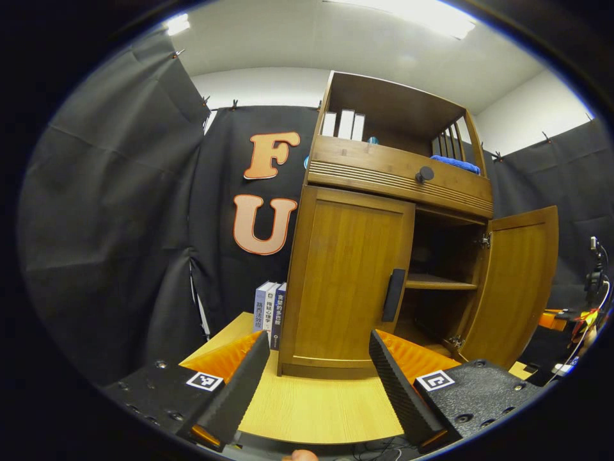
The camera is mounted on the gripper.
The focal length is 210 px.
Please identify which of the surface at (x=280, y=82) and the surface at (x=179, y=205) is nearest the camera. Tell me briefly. The surface at (x=179, y=205).
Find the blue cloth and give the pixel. (x=455, y=163)
